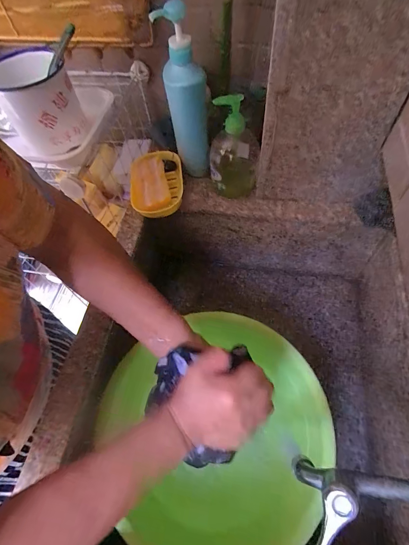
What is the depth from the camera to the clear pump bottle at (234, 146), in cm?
48.5
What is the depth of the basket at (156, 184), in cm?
53.7
